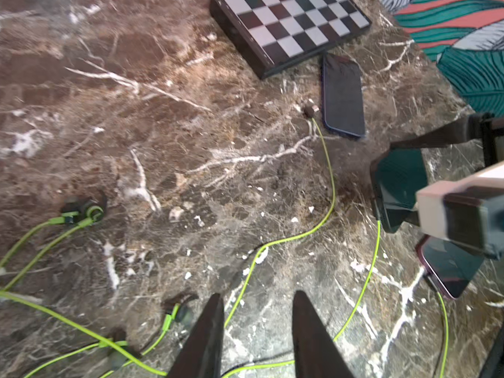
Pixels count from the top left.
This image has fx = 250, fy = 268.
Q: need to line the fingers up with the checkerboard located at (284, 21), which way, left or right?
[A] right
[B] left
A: [A]
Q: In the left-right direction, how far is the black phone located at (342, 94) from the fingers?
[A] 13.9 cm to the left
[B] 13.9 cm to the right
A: [B]
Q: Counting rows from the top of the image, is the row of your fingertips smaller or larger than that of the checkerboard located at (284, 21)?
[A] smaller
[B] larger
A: [B]
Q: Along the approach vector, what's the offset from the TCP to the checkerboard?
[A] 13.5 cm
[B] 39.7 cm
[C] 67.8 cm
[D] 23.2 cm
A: [B]
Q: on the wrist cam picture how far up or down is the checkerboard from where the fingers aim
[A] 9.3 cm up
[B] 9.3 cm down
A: [A]
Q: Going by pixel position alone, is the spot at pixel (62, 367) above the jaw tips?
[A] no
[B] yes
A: [A]
